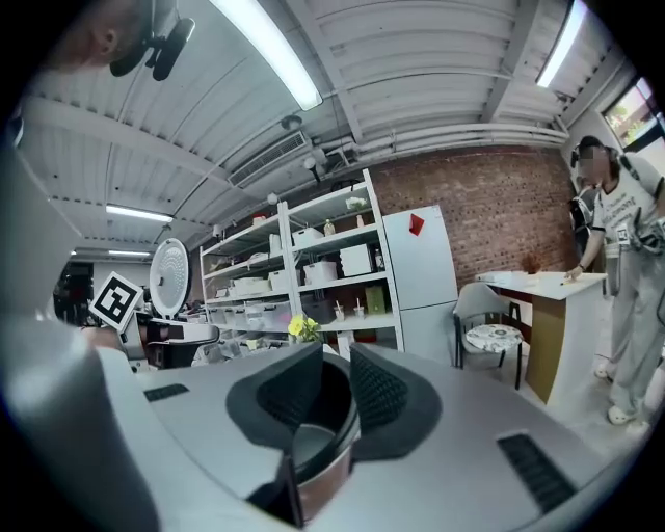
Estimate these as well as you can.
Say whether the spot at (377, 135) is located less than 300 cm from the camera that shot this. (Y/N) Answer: Y
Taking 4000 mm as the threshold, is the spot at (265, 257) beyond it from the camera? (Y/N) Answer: N
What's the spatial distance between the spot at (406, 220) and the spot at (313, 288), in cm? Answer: Approx. 104.8 cm
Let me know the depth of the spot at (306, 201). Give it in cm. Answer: Approx. 225.0 cm
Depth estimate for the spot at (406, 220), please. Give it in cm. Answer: Approx. 123.8 cm
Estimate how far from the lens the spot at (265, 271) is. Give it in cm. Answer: Approx. 240.8 cm
